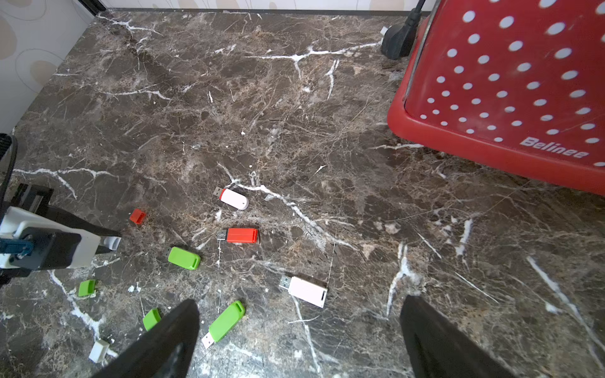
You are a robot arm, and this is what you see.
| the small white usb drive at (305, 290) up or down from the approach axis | down |
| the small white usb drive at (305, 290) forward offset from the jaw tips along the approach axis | 3.9 inches |
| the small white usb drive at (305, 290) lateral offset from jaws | 0.1 inches right |
